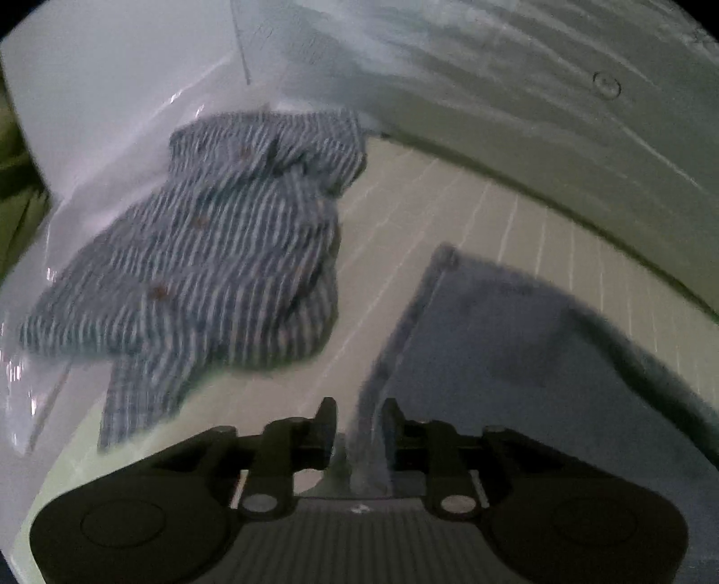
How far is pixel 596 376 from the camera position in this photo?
212 mm

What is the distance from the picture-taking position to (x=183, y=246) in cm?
24.3

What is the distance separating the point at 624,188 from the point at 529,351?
0.21 meters

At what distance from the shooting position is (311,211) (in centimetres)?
27.3

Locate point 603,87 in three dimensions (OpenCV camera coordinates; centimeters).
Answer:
(20.8, -19.6, 17.6)

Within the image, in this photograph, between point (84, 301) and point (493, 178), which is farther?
point (493, 178)

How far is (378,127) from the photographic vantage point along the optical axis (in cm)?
40.1

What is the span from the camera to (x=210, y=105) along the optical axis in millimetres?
381

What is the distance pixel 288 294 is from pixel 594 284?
0.973 ft

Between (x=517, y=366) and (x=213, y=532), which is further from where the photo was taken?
(x=517, y=366)

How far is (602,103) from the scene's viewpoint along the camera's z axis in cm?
18.8

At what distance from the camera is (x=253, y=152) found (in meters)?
0.28

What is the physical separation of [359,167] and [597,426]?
347 mm

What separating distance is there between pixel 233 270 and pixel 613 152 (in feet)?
1.14

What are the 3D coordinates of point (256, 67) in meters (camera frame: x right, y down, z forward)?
(-0.160, -0.383, 0.390)

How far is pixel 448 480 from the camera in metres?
0.07

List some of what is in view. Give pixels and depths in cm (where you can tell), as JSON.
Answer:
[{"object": "pale green duvet", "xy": [15, 202]}, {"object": "crumpled blue-and-white checked shirt", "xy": [224, 251], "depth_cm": 24.6}]

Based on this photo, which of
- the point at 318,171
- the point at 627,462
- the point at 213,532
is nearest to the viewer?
the point at 213,532
